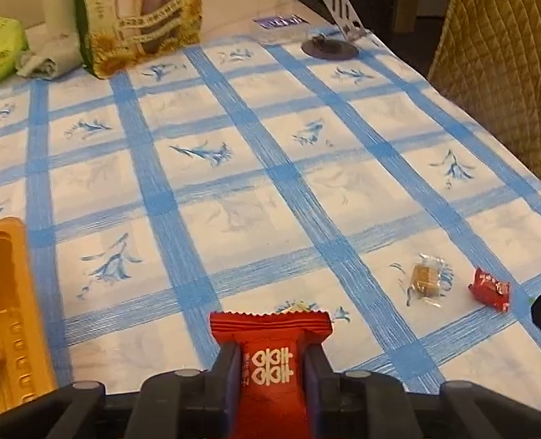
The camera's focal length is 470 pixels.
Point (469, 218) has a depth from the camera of 16.0 inches.
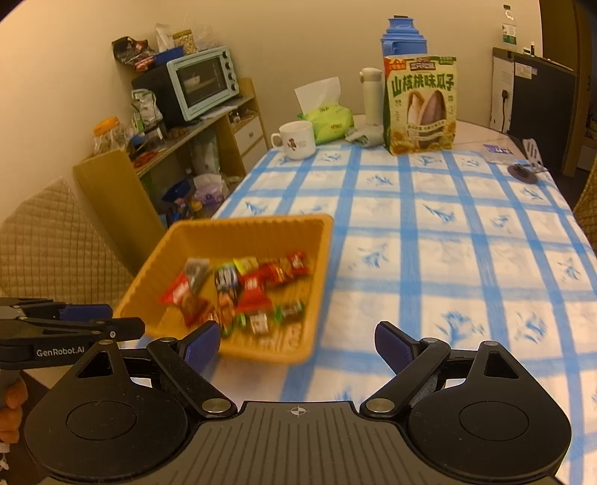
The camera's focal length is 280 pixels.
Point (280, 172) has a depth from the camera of 25.2 inches.
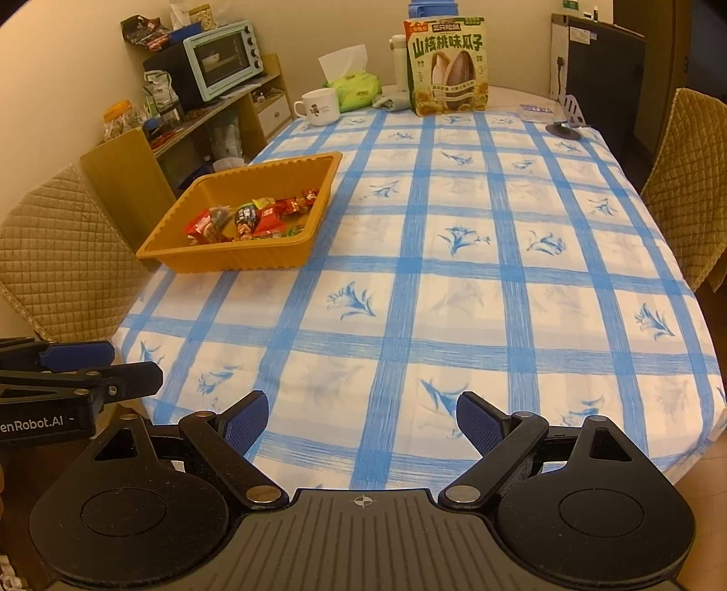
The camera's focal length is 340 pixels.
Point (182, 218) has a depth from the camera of 18.6 inches.
